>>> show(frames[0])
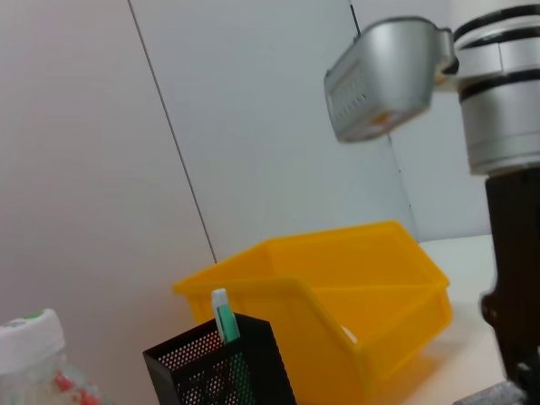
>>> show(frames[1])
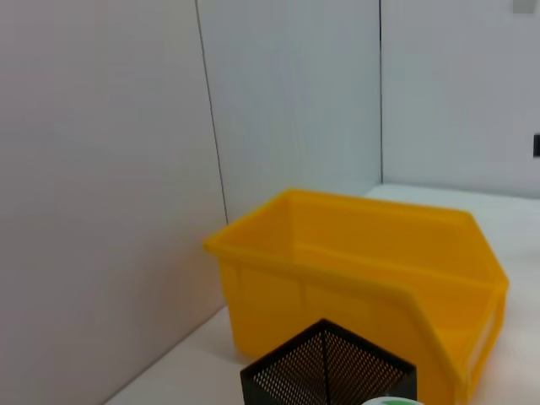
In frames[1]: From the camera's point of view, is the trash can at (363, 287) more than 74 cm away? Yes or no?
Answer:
no
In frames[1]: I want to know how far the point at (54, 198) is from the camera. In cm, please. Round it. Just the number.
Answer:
38
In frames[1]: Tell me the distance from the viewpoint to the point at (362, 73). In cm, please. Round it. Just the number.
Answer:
77
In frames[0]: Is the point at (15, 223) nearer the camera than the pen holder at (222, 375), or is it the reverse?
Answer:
pen holder at (222, 375)
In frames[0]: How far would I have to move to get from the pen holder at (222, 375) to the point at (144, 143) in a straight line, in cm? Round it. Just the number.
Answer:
34
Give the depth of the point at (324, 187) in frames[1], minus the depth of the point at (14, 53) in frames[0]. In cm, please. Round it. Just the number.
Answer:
18
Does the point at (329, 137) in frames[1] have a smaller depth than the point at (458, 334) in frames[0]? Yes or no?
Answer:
no
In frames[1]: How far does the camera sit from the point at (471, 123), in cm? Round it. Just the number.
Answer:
77
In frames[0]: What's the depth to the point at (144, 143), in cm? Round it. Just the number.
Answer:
62
